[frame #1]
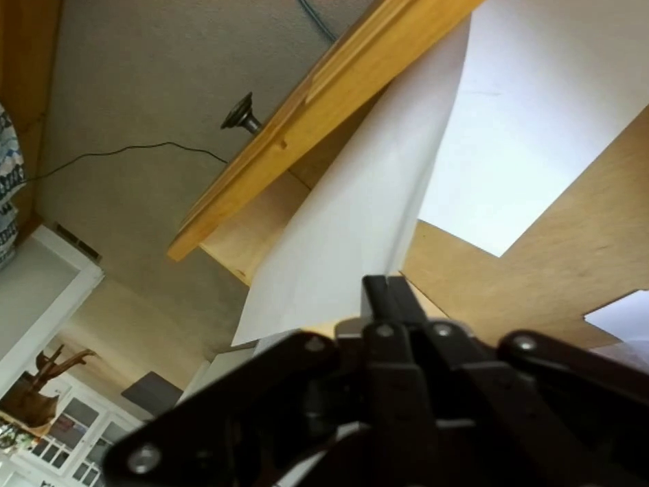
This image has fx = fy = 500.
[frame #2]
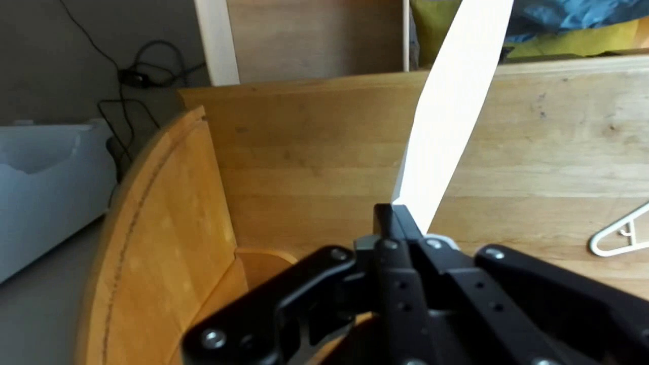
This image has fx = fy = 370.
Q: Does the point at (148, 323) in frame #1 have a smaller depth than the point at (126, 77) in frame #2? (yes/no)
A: No
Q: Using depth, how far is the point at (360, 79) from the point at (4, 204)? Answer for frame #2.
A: 1.21 m
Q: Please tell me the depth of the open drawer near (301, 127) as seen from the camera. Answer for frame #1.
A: 0.22 m
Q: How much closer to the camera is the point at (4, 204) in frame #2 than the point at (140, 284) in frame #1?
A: 1.51 m
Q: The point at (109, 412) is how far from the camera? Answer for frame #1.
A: 5.43 m
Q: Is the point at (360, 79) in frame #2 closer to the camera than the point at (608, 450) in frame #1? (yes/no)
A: No
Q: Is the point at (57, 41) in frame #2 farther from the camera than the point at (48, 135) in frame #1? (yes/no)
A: No
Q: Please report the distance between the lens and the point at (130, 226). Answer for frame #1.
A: 2.15 m
